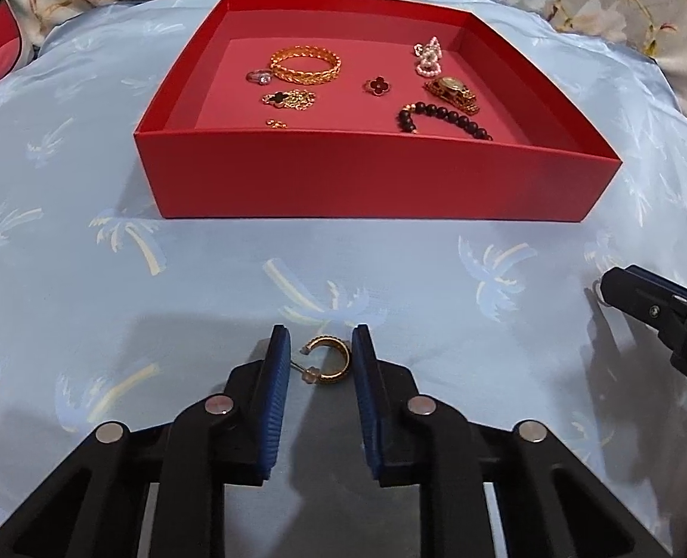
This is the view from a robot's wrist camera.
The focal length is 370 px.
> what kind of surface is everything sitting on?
it's all on a light blue cloth with a palm tree-like print.
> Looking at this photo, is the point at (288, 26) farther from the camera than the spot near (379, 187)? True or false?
true
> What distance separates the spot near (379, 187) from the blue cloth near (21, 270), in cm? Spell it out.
eighteen centimetres
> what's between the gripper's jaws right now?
a small gold hoop earring
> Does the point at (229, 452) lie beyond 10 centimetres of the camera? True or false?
false
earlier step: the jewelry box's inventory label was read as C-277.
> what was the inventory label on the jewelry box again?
the inventory label was C-277.
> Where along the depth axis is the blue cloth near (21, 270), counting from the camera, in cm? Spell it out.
thirteen centimetres
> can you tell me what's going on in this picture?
a black gripper has its jaws around a small gold hoop, with an open red box of jewelry behind it on a light blue patterned cloth.
